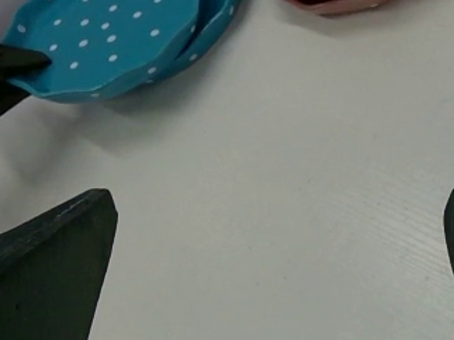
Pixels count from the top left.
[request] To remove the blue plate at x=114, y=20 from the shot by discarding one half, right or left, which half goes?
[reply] Left.
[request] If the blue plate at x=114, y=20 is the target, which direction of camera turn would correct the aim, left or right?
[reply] Left.
